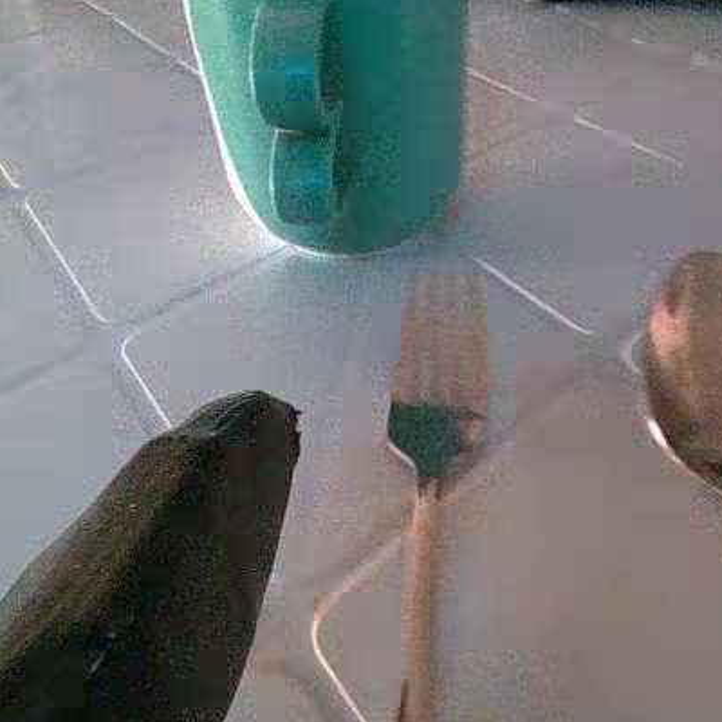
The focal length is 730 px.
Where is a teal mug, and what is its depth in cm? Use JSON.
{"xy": [333, 56], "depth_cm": 17.7}
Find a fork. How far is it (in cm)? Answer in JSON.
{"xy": [441, 398], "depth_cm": 18.2}
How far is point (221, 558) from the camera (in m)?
0.074
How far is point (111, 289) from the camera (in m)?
0.222
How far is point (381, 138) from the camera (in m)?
0.197
